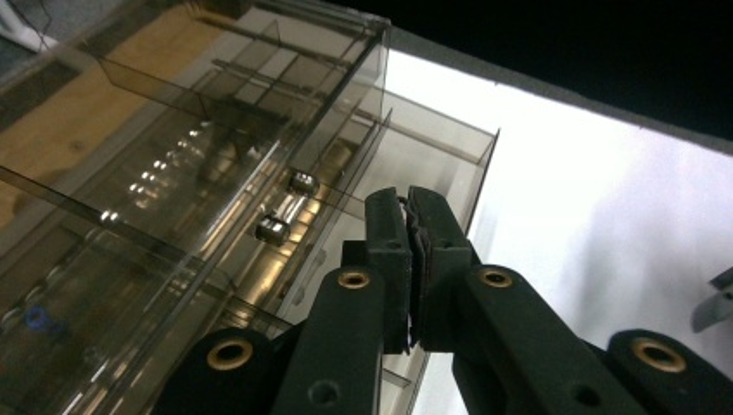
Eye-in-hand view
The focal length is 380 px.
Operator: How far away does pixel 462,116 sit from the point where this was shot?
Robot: Around 0.31 metres.
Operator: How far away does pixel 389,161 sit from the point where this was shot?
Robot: Around 0.28 metres.
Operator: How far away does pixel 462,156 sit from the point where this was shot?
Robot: Around 0.24 metres.
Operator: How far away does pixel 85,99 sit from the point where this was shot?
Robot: Around 0.19 metres.
